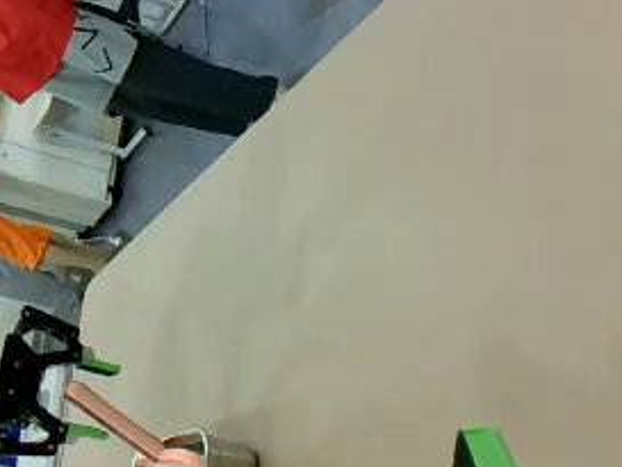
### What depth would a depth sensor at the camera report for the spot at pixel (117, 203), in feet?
13 ft

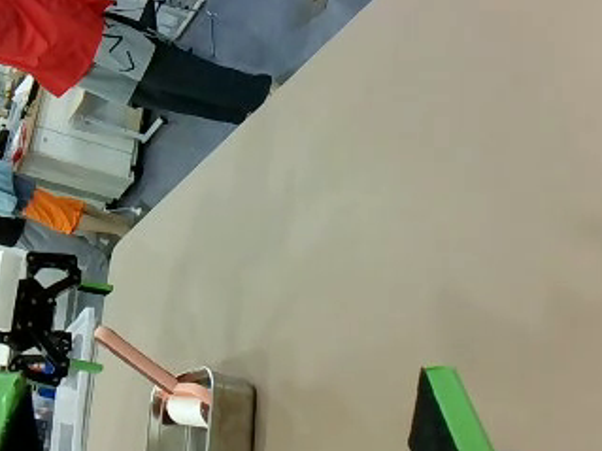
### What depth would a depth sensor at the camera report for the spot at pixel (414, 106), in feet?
2 ft

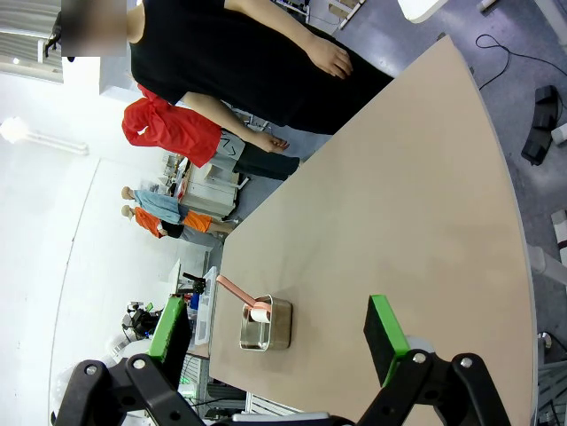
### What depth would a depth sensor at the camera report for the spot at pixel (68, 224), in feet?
13 ft

